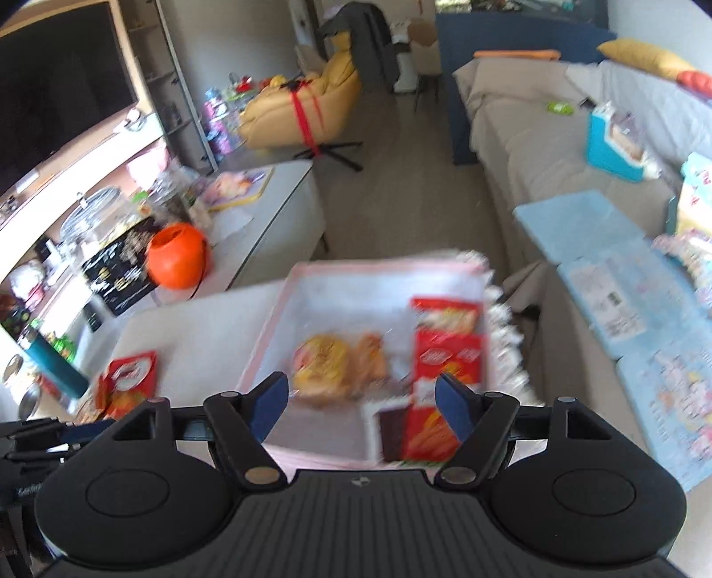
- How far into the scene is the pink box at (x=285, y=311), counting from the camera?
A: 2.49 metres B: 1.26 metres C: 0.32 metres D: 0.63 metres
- C: 0.32 metres
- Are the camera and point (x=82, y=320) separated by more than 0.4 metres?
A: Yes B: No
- A: Yes
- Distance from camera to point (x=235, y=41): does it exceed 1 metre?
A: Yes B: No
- A: Yes
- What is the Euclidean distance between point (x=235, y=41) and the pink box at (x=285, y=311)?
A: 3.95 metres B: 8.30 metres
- A: 3.95 metres
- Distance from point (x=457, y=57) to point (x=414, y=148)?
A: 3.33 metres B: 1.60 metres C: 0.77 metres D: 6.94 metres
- C: 0.77 metres
